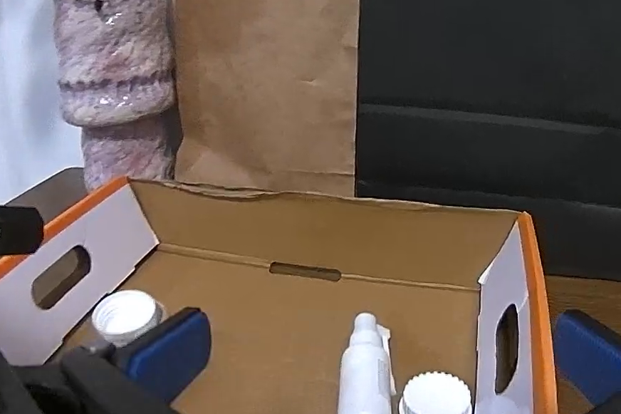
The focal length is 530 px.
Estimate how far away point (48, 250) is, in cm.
31.8
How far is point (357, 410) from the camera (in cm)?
25.4
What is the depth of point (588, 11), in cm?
34.8
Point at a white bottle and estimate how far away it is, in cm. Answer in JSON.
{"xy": [365, 366], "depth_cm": 28.2}
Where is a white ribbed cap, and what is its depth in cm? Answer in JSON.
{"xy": [436, 398], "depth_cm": 27.7}
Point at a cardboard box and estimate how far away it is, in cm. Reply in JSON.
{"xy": [282, 273], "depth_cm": 41.5}
